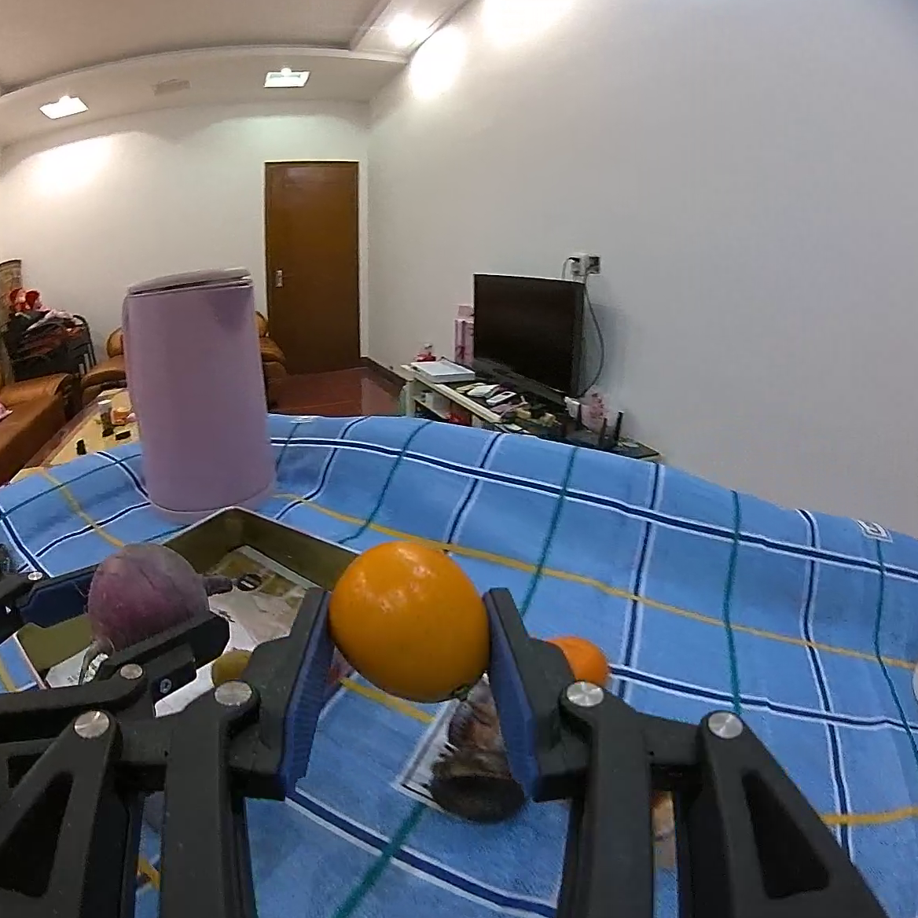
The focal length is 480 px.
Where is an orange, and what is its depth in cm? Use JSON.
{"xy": [409, 618], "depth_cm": 9.9}
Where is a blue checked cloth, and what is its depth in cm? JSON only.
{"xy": [654, 562], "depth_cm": 34.1}
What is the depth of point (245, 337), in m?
0.408
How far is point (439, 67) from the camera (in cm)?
235.3
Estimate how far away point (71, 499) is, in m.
0.419
